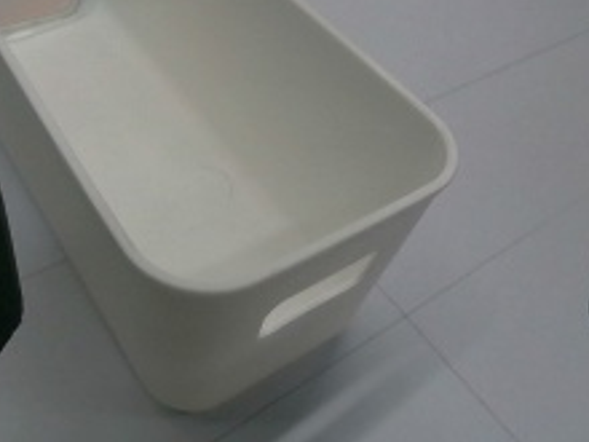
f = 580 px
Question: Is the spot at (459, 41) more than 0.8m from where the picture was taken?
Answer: Nope.

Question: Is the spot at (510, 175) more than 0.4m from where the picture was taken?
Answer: Nope.

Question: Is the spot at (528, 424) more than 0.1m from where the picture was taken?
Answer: Yep.

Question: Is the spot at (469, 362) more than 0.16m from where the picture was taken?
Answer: Yep.

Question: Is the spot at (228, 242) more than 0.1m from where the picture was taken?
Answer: Yep.

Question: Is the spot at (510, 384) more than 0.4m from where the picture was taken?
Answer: Nope.

